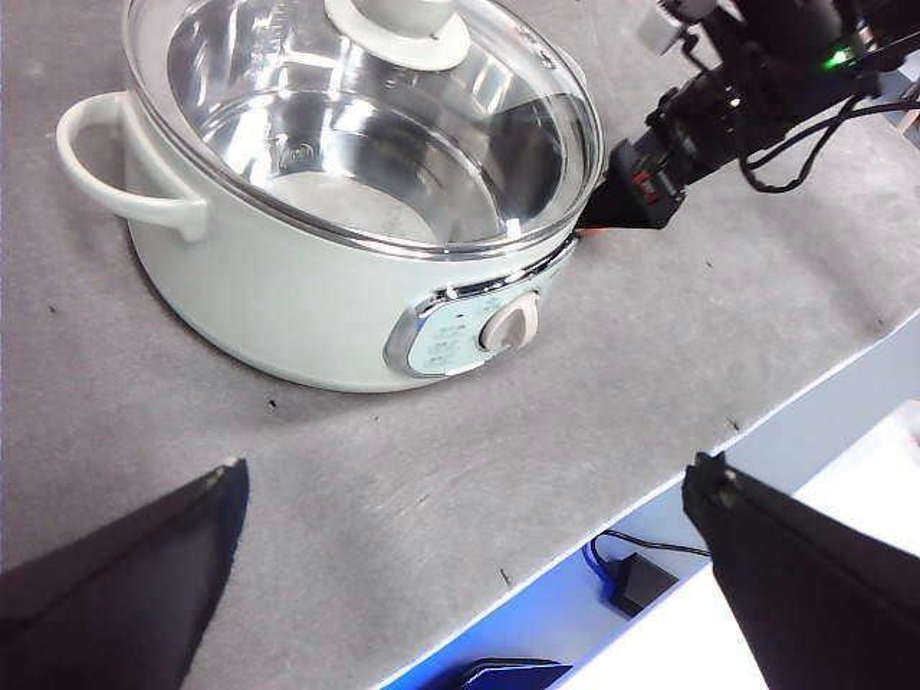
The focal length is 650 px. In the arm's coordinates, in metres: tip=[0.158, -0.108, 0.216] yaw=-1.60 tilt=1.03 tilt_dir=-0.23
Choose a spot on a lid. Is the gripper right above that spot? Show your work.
Lid: at (467, 158)
Where the gripper would land: (327, 674)
Offset right in the image ≈ 0.047 m
Offset up in the image ≈ 0.303 m
Image right, in the arm's axes = (cos(yaw), sin(yaw)) = (cos(-1.60), sin(-1.60)) = (-0.029, -1.000)
Image up, in the arm's axes = (-sin(yaw), cos(yaw)) = (1.000, -0.029)
Move = offset right * image right + offset up * image up = 0.047 * (-0.029, -1.000) + 0.303 * (1.000, -0.029) = (0.302, -0.056) m
Target = tip + move = (0.158, -0.108) + (0.302, -0.056) = (0.460, -0.164) m
Distance to move = sqrt(0.302^2 + (-0.056)^2) = 0.307 m
Lined up (within 0.02 m)? 0.307 >= 0.02, so no
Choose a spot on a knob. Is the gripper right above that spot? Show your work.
Knob: at (512, 324)
Where the gripper would land: (327, 674)
Offset right in the image ≈ 0.063 m
Offset up in the image ≈ 0.149 m
Image right, in the arm's axes = (cos(yaw), sin(yaw)) = (cos(-1.60), sin(-1.60)) = (-0.029, -1.000)
Image up, in the arm's axes = (-sin(yaw), cos(yaw)) = (1.000, -0.029)
Move = offset right * image right + offset up * image up = 0.063 * (-0.029, -1.000) + 0.149 * (1.000, -0.029) = (0.147, -0.067) m
Target = tip + move = (0.158, -0.108) + (0.147, -0.067) = (0.305, -0.175) m
Distance to move = sqrt(0.147^2 + (-0.067)^2) = 0.162 m
Lined up (within 0.02 m)? 0.162 >= 0.02, so no
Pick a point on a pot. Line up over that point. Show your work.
Pot: at (362, 176)
Where the gripper would land: (327, 674)
Offset right in the image ≈ -0.017 m, ignoring height (the point only appears right of the landing spot because of the viewpoint)
Offset up in the image ≈ 0.311 m
Image right, in the arm's axes = (cos(yaw), sin(yaw)) = (cos(-1.60), sin(-1.60)) = (-0.029, -1.000)
Image up, in the arm's axes = (-sin(yaw), cos(yaw)) = (1.000, -0.029)
Move = offset right * image right + offset up * image up = -0.017 * (-0.029, -1.000) + 0.311 * (1.000, -0.029) = (0.311, 0.008) m
Target = tip + move = (0.158, -0.108) + (0.311, 0.008) = (0.469, -0.100) m
Distance to move = sqrt(0.311^2 + 0.008^2) = 0.311 m
Already lined up (within 0.02 m)? 0.311 >= 0.02, so no
